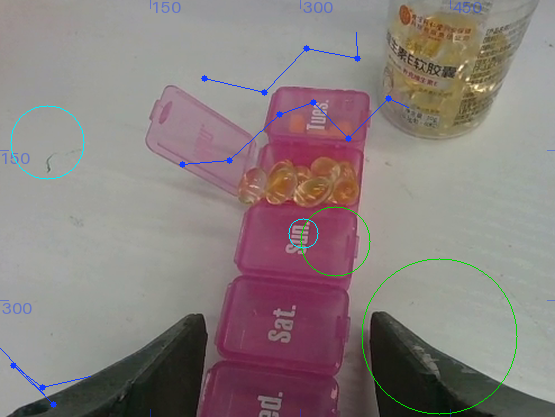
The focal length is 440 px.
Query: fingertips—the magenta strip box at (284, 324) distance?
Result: 14 mm.
